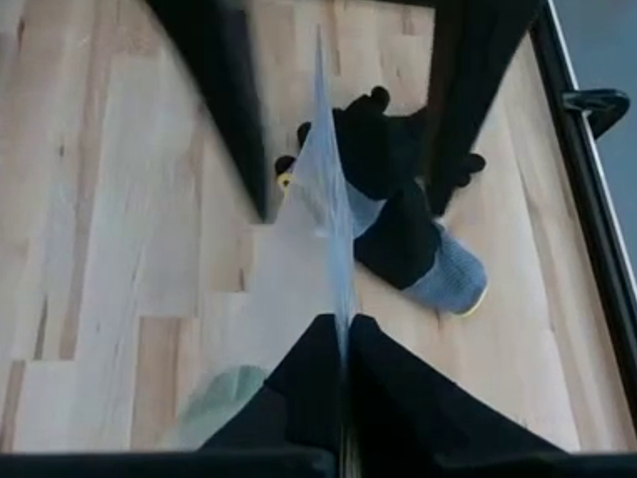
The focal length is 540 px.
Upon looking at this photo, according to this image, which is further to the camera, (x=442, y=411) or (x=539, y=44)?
(x=539, y=44)

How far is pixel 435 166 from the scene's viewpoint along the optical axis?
134 millimetres

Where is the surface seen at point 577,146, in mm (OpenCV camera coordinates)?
(261, -94, 560)

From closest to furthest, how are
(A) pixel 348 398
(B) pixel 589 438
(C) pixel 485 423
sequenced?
(C) pixel 485 423
(A) pixel 348 398
(B) pixel 589 438

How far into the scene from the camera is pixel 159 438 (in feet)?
1.218

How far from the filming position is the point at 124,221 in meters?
0.431

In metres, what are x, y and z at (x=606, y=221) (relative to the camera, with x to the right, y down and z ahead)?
(0.272, -0.016, 0.525)

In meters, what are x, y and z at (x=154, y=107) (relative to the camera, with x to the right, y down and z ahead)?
(-0.148, -0.118, 0.481)

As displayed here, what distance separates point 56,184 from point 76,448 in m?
0.207

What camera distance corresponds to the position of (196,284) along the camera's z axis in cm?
42.3

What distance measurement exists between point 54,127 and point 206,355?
0.772 ft

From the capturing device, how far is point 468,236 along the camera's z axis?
499mm

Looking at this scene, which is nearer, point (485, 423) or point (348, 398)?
point (485, 423)

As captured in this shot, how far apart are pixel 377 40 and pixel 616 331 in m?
0.364

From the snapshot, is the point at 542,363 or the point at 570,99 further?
the point at 570,99

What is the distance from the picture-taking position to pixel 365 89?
54.3 centimetres

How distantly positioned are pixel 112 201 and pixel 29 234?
6.8 cm

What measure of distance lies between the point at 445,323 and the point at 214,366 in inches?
7.63

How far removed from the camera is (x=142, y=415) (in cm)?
37.5

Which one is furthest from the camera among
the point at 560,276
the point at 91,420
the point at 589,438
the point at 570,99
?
the point at 570,99

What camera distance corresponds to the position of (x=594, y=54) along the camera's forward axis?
1.900m

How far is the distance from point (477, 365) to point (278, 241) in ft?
0.632

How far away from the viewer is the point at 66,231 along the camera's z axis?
1.368ft
